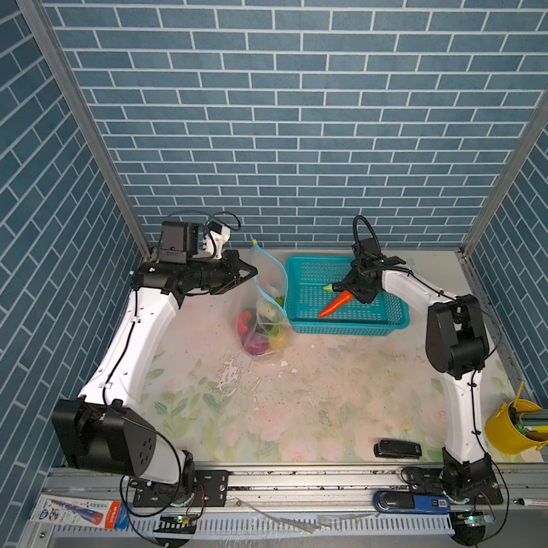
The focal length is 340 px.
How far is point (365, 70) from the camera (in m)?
0.811
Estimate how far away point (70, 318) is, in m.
0.846
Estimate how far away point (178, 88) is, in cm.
84.3
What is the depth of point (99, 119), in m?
0.900
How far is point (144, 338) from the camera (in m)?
0.474
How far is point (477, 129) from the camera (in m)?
0.926
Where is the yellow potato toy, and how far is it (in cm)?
(280, 339), 91.2 cm
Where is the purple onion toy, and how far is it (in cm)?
(255, 344), 91.8 cm
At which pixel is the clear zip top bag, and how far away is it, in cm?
(267, 333), 83.8 cm
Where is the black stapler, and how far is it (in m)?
(387, 448), 0.773 m
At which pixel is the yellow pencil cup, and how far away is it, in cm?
(505, 433), 74.3 cm
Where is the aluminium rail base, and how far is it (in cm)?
(72, 491), 75.6 cm
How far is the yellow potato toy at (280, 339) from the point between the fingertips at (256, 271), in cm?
24.0
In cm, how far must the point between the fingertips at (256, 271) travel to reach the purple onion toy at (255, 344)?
25.0
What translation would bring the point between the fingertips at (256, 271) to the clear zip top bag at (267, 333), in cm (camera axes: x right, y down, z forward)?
2.0, 15.2, 7.5
